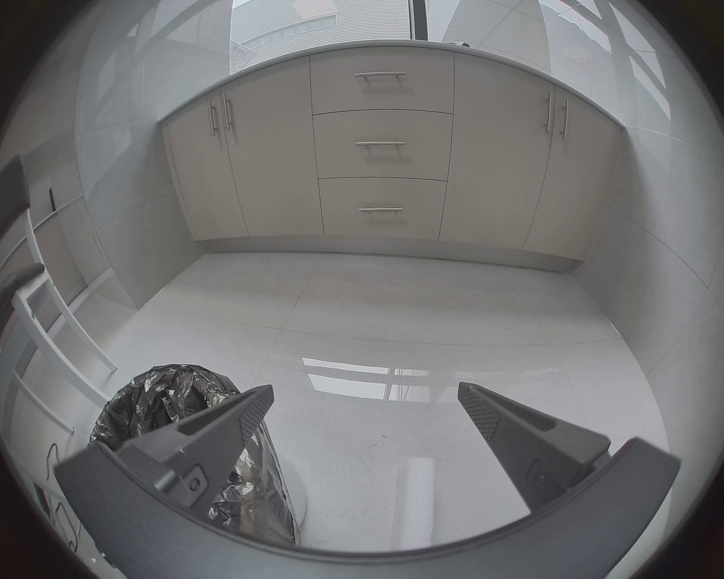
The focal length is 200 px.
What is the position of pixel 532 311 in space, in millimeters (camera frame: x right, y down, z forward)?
(597, 75, 544)

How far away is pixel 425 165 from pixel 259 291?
721 mm

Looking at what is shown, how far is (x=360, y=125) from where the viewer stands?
1.658 feet

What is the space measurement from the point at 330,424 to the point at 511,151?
91.9cm

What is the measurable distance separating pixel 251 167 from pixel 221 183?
0.597 ft

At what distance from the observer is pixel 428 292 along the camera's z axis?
0.640m

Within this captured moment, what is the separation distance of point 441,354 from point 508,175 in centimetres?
63.5

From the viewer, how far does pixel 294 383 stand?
397 millimetres

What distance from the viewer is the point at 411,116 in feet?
1.529

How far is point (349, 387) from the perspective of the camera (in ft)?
1.285

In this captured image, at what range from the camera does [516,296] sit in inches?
24.01

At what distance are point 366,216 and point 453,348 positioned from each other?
530mm

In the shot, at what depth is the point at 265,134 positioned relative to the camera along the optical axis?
0.538 meters

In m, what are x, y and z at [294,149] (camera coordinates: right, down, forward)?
(-0.235, -0.489, 0.572)

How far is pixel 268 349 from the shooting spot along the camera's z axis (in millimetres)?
470

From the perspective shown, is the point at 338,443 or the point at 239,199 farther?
the point at 239,199

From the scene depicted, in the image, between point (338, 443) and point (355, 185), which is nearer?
point (338, 443)

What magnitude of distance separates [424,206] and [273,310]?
619 millimetres

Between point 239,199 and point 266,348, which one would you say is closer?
point 266,348

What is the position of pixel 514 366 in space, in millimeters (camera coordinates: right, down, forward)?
(386, 194, 396)

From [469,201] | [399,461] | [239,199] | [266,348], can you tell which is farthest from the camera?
[239,199]

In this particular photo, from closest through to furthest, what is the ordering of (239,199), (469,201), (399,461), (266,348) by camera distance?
(399,461)
(266,348)
(469,201)
(239,199)

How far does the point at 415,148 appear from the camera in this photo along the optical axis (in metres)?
0.527
